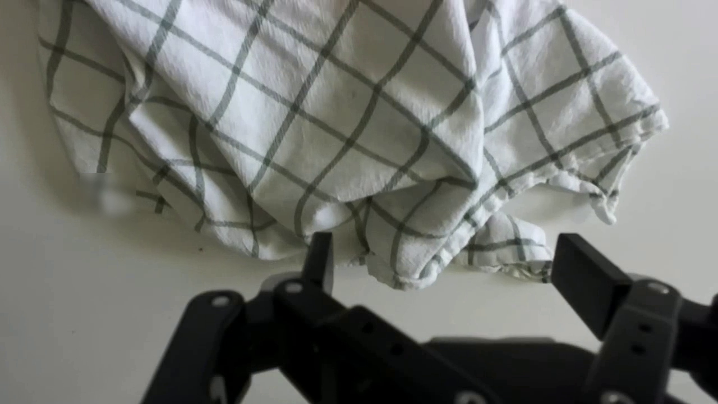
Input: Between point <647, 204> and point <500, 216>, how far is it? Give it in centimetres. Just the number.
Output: 11.2
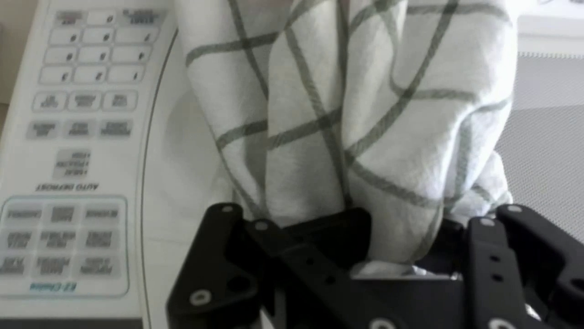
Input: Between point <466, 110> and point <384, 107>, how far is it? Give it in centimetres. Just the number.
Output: 2.7
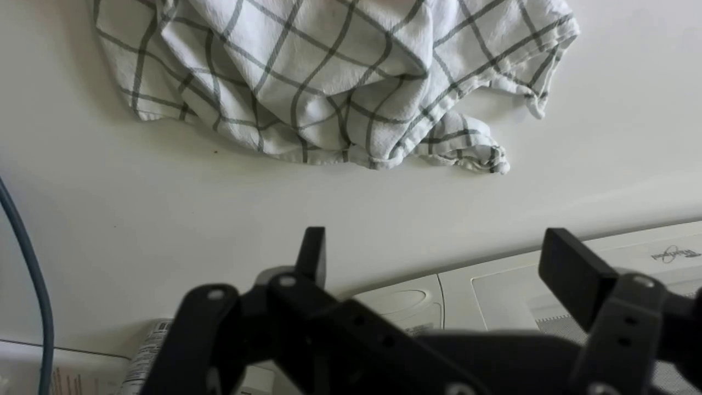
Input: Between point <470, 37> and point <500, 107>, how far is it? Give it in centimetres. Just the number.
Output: 7.2
